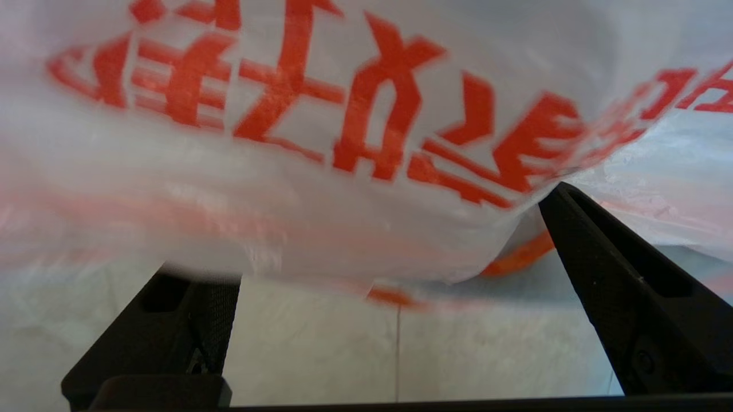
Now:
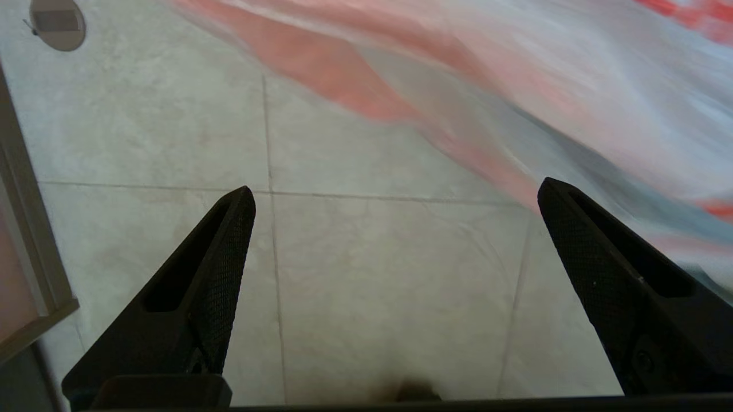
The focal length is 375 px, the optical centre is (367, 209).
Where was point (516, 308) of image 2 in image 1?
[399, 344]
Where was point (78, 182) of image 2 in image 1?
out of view
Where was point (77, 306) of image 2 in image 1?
out of view
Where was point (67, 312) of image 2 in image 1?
out of view
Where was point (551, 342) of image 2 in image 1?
[439, 373]
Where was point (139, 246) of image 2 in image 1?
out of view
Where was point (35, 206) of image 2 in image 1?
out of view
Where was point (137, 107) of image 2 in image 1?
out of view
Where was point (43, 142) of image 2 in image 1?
out of view
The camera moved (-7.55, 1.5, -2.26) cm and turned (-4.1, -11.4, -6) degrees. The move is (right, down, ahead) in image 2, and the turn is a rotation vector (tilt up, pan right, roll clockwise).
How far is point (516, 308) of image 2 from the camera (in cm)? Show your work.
Match in image 1: (399, 344)
Lens distortion: small
Without the rotation = (399, 344) rotated by (4.1, 11.4, 6) degrees = (461, 325)
Parallax in x = 461 - 516 = -55 px
Pixels from centre = 461 - 367 = 94 px
Depth = (focal length * move right - pixels from centre * move ahead) / parallax = (375 * (-7.55) - 94 * (-2.26)) / (-55) = (-2831.25 - (-212.44)) / (-55) = -2618.81 / (-55) = 47.6 cm
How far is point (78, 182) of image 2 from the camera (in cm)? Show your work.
Match in image 1: out of view, so can't triangulate
Depth: about 46.8 cm
